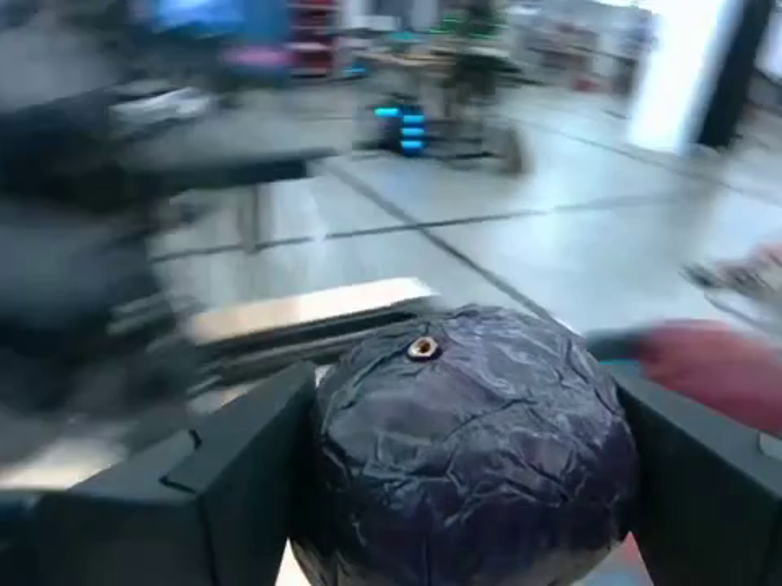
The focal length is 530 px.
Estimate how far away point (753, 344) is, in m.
0.273
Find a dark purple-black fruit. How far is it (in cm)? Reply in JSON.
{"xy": [463, 440], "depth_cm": 7.4}
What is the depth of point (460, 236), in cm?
321.0
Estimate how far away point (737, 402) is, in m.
0.252
